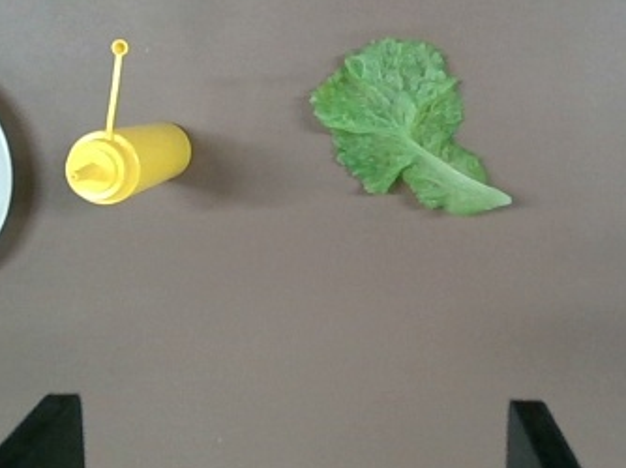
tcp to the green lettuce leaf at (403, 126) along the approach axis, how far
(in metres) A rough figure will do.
0.42 metres
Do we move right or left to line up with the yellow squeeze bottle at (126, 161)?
Left
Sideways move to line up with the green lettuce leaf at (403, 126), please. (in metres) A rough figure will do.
0.06 metres to the right
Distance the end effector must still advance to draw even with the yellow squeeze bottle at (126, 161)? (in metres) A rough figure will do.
0.30 metres
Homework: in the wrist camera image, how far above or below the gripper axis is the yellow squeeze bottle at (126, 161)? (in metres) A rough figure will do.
0.02 metres up
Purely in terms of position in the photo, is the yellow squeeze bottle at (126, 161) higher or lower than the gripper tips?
Higher
